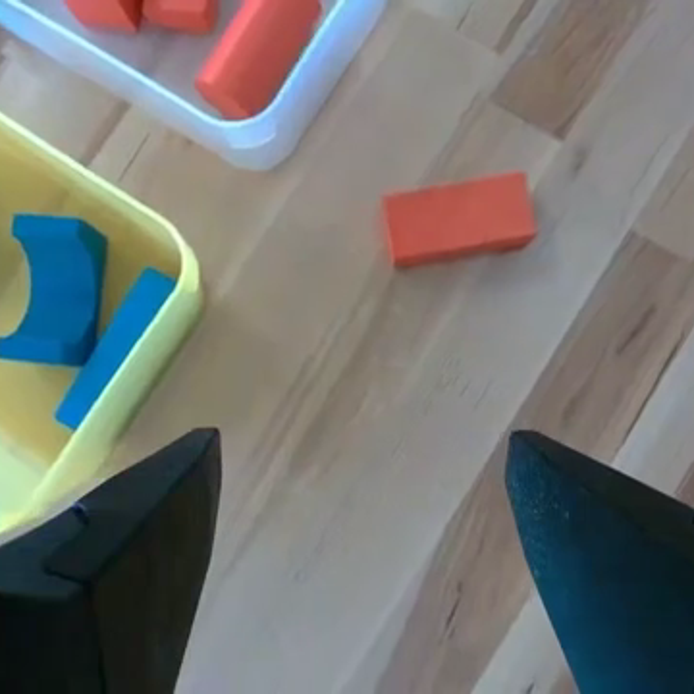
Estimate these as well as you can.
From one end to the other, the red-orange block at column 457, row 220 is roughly 6.1 cm.
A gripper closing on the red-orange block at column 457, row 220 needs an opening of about 3.0 cm.
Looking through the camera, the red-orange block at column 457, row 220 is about 25.9 cm away.
